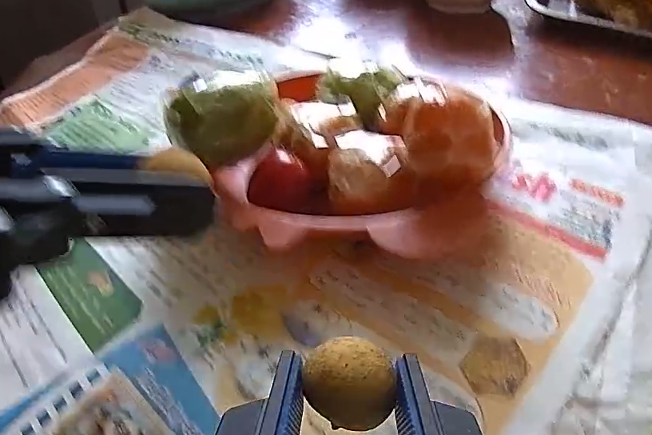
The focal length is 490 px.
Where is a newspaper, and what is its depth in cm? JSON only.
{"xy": [115, 354], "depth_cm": 18.6}
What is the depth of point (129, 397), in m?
0.172
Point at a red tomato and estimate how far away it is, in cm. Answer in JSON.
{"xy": [280, 185], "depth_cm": 21.2}
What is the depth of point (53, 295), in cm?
21.3
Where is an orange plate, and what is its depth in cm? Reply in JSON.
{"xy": [426, 231], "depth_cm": 18.1}
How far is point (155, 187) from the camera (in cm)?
12.9
